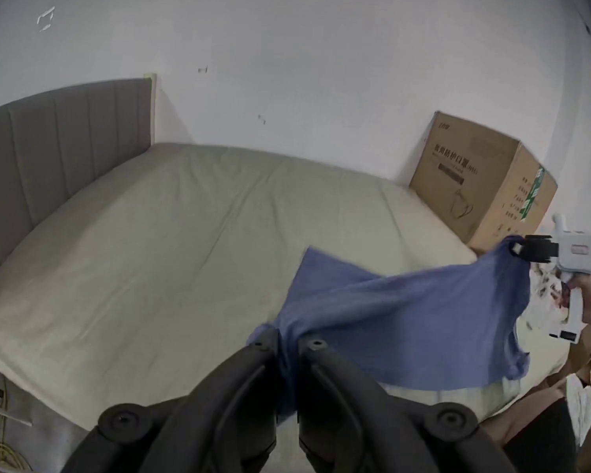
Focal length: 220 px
I'd like to know which is nearer the camera: point (449, 147) or point (360, 210).
(1) point (449, 147)
(2) point (360, 210)
=> 2
I'd like to know which is nearer the camera: point (381, 54) or point (256, 323).
(1) point (381, 54)
(2) point (256, 323)
=> 2
I'd like to know which is nearer the camera: point (130, 351) or point (193, 308).
(1) point (130, 351)
(2) point (193, 308)
=> 1
How far away does point (255, 122) sit from the point where this was shot?
(1) 40.3 inches
(2) 23.5 inches
=> 1
Based on this photo, what's the distance between point (255, 122) and point (193, 308)?
(1) 61.6 inches
(2) 38.7 inches
=> 2
Now find how far point (360, 210) is from point (256, 323).
(1) 22.1 inches
(2) 47.1 inches
=> 1
